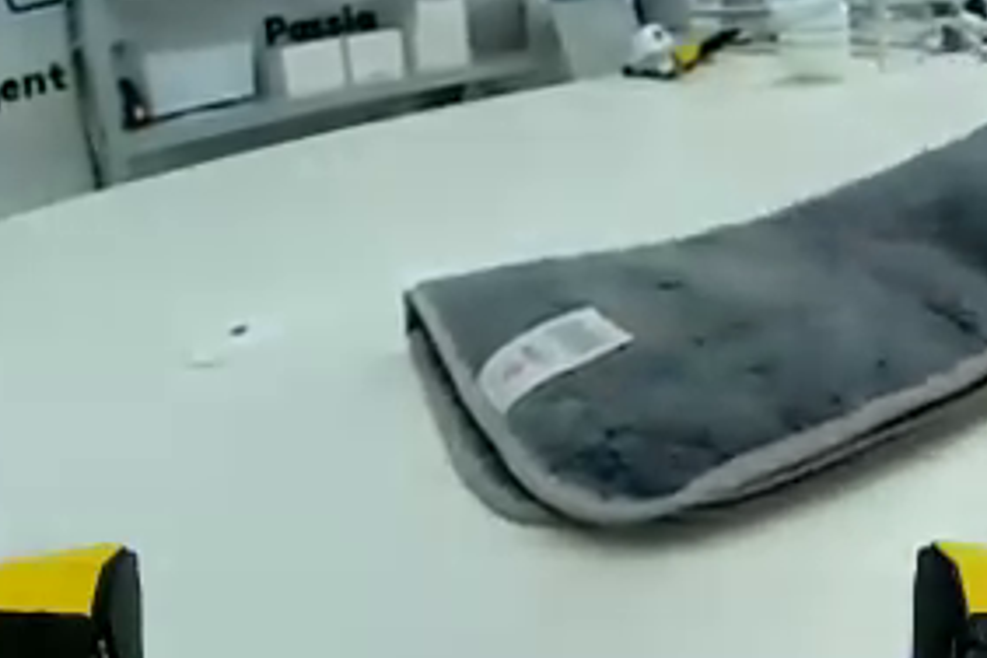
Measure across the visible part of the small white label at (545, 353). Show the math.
Physical size ≈ 5.1 cm
Edge pixels: (480, 390), (608, 319)
Apparent size = sqrt((608 - 480)^2 + (390 - 319)^2) = 146 px
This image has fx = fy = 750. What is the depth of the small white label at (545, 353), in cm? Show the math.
Distance = focal length * physical size / apparent size = 750 * 5.1 / 146 = 26.2 cm
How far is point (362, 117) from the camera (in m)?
2.705
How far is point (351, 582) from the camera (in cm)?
18.0
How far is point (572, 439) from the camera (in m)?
0.206
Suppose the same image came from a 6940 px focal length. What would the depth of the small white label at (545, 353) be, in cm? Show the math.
Distance = focal length * physical size / apparent size = 6940 * 5.1 / 146 = 242.4 cm
